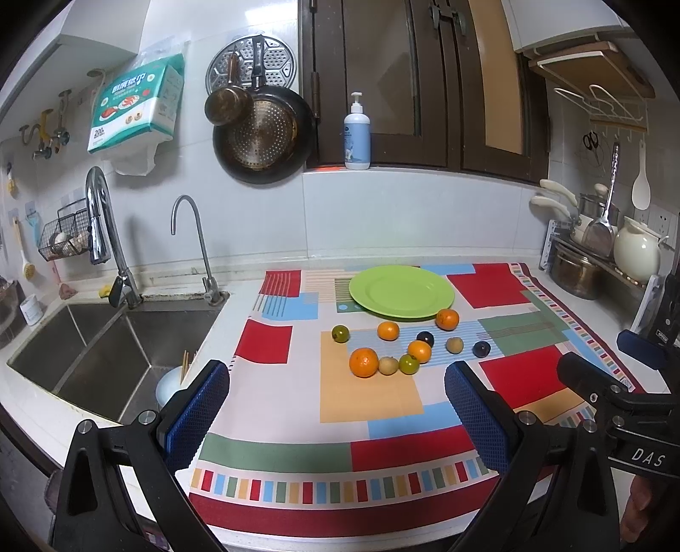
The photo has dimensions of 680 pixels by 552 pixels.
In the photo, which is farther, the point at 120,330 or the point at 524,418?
the point at 120,330

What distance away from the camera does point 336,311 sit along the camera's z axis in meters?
0.49

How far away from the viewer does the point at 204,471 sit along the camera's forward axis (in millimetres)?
204

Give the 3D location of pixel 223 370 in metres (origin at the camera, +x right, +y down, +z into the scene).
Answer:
(-0.049, 0.036, 0.101)

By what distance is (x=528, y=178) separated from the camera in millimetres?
598

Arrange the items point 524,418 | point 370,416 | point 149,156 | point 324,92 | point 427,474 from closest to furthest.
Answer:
point 524,418 < point 427,474 < point 370,416 < point 149,156 < point 324,92

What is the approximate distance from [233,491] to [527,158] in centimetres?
99.0

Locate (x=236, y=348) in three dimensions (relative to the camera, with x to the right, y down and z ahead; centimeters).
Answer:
(-15.9, 9.5, 38.3)

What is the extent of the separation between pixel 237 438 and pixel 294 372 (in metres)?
0.13

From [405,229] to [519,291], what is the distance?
0.33 m

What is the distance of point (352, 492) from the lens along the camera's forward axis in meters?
0.20

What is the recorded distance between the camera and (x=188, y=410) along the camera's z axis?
70 mm

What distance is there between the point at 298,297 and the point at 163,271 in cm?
41.6

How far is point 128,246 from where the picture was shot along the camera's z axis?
0.58 metres

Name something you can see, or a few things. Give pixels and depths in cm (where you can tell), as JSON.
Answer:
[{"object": "steel double sink", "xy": [89, 340]}, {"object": "soap bottle", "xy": [357, 134], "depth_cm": 50.1}, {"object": "green plate", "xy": [402, 291], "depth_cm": 54.1}, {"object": "colourful patchwork mat", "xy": [370, 399], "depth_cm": 30.9}]

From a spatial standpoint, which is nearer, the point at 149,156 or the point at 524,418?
the point at 524,418

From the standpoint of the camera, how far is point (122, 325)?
0.52 metres

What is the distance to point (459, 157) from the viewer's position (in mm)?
580
